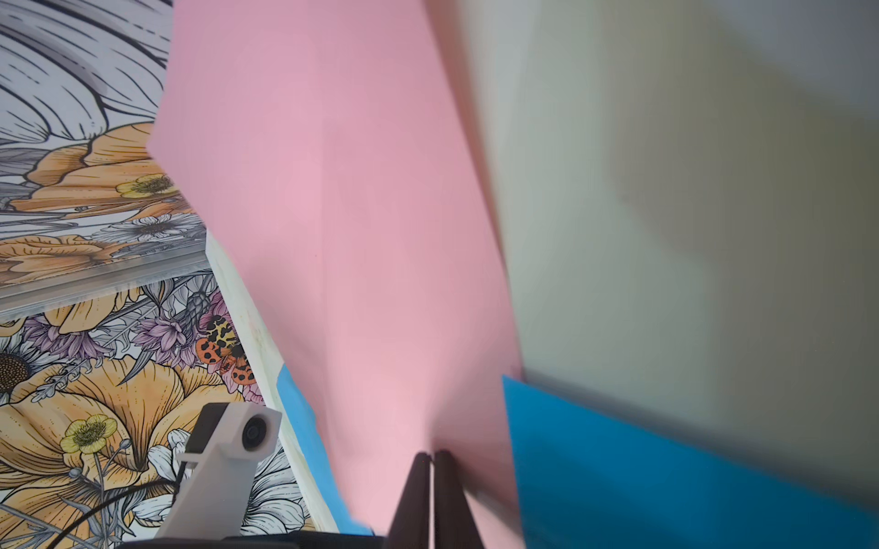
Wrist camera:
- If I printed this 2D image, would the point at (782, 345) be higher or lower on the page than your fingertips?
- higher
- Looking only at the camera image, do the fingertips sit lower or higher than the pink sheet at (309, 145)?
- lower
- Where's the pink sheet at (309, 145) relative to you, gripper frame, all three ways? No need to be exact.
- 3 centimetres left, 8 centimetres up, 2 centimetres forward
